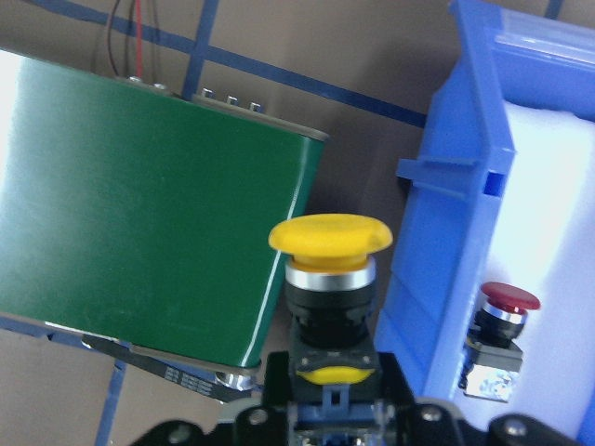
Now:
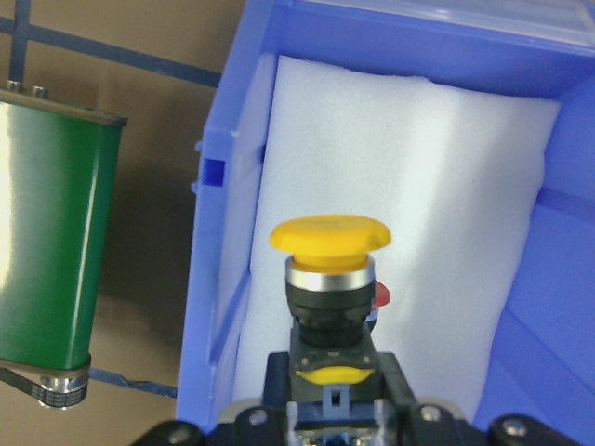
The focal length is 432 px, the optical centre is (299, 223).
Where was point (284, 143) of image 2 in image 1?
hidden
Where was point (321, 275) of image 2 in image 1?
moved
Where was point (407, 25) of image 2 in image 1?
[584, 67]
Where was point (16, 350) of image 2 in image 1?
[195, 347]
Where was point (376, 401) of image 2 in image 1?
moved
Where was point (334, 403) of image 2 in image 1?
moved
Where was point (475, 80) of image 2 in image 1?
out of view
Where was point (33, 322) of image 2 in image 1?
[217, 320]
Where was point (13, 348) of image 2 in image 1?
[193, 346]
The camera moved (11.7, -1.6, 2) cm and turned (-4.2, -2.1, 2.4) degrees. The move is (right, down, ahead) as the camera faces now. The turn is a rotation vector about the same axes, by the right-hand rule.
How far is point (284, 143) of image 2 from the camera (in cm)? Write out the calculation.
In image 1: hidden, so can't triangulate
Depth by eye ≈ 26.7 cm
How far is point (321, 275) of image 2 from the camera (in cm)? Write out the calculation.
In image 1: it moved, so can't triangulate
Depth by eye ≈ 13.7 cm
